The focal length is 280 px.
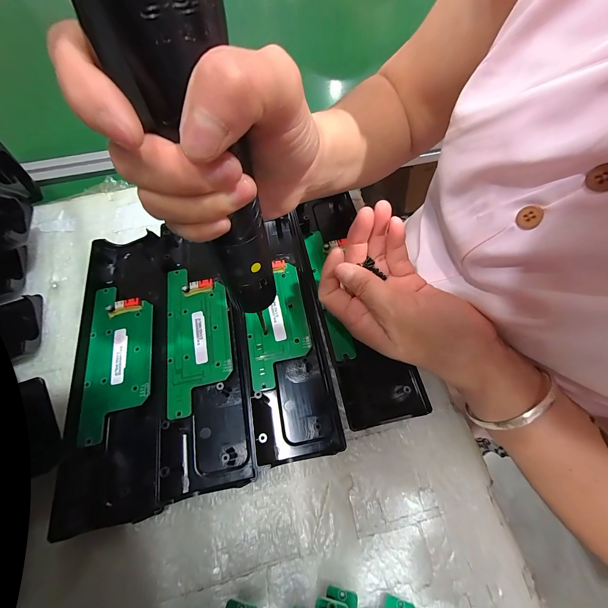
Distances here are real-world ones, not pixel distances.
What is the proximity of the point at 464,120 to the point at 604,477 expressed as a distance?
0.232m

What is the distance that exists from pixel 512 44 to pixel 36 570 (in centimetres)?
43.1

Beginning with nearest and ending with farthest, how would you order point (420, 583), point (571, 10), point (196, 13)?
1. point (196, 13)
2. point (571, 10)
3. point (420, 583)

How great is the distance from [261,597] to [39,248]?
15.24 inches

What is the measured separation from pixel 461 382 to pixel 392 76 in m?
0.279

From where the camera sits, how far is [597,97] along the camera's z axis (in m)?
0.113

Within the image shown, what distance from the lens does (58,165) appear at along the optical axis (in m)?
0.371

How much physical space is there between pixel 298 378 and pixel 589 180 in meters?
0.211

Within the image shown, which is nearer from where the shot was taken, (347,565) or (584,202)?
(584,202)

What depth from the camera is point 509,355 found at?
0.574 ft

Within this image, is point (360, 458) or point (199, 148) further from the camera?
point (360, 458)

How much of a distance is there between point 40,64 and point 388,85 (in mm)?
1079

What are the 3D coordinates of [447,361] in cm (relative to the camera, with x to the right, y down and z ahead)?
(8.5, 3.4, 16.5)

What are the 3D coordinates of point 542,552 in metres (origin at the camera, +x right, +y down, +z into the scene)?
(0.667, 0.696, 0.777)

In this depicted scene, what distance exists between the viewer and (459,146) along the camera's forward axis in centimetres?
17.4

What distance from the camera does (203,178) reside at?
0.105 meters

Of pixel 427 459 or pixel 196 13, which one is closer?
pixel 196 13

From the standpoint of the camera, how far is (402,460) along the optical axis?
21.1cm

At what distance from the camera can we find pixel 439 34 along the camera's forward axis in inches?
7.87

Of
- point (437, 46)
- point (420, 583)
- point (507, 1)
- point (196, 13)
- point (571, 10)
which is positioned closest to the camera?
point (196, 13)

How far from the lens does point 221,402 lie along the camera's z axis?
232 millimetres

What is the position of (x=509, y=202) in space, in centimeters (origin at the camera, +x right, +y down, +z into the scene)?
(11.4, -5.6, 15.4)

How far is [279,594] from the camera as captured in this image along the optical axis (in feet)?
0.594
